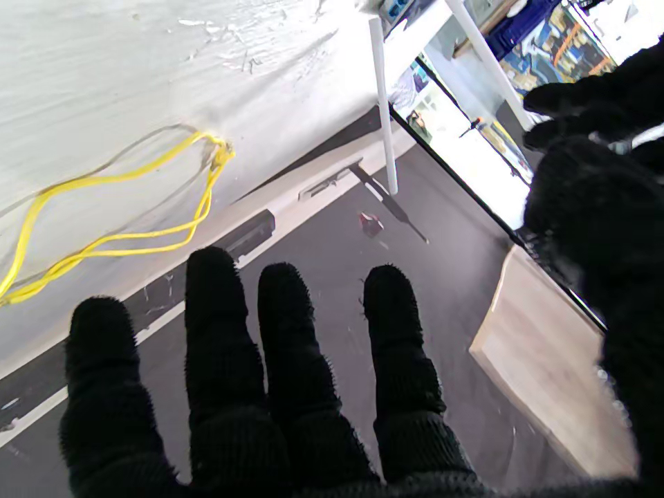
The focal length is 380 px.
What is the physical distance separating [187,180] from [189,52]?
185 millimetres

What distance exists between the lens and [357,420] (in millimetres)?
613

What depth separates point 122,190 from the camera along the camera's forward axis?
1.008ft

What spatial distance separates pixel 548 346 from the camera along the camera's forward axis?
0.969m

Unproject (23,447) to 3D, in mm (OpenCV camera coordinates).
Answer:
(-344, 222, 421)

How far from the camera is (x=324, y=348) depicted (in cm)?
64.1

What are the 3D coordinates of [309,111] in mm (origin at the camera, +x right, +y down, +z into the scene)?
(-32, -196, 539)

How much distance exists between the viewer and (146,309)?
0.538m

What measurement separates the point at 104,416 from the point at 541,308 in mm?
1137

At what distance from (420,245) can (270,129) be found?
1.743 feet

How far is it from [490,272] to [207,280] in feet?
3.210

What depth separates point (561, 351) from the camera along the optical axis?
3.230 ft

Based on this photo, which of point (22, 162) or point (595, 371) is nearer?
point (22, 162)

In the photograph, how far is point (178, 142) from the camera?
0.311 meters

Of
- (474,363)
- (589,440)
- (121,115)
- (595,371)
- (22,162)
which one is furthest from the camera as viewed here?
(595,371)

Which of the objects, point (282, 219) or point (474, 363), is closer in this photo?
point (282, 219)

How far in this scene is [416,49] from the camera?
2.539 ft

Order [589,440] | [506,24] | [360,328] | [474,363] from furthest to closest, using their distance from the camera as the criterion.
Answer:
[506,24], [589,440], [474,363], [360,328]

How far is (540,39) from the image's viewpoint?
2.541 metres

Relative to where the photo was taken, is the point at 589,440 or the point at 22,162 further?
the point at 589,440

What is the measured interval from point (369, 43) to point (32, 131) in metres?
0.414

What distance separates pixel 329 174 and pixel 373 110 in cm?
26.1

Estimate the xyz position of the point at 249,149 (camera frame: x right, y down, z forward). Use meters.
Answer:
(-0.103, -0.124, 0.475)
